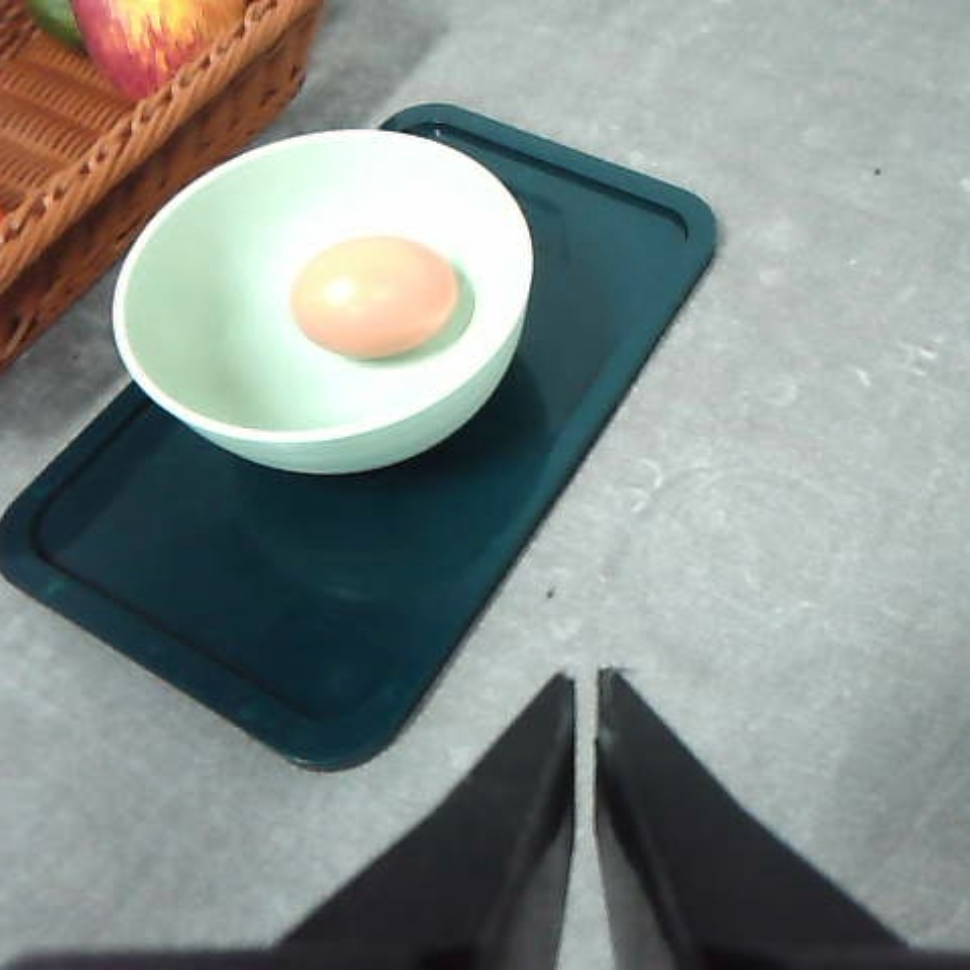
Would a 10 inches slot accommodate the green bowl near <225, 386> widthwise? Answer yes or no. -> yes
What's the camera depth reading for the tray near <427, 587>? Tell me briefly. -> In camera coordinates, the tray near <427, 587> has a depth of 12.0 inches.
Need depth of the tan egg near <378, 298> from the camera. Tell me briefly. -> The range from the camera to the tan egg near <378, 298> is 12.5 inches.
